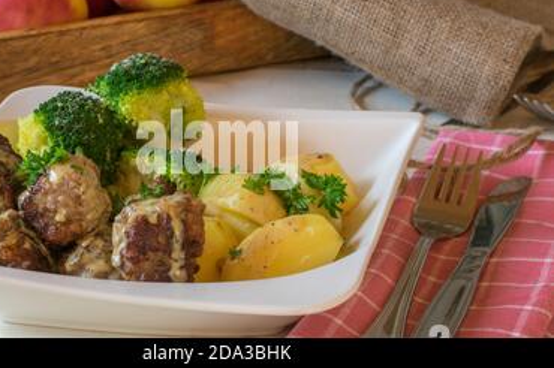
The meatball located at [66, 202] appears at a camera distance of 78 cm.
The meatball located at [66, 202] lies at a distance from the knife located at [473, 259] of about 22 cm.
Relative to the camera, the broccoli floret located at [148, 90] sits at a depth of 89 cm.
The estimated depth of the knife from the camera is 85 cm.
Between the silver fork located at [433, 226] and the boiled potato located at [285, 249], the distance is 13 cm.
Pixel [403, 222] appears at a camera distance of 89 cm.
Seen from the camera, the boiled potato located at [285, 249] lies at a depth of 79 cm.
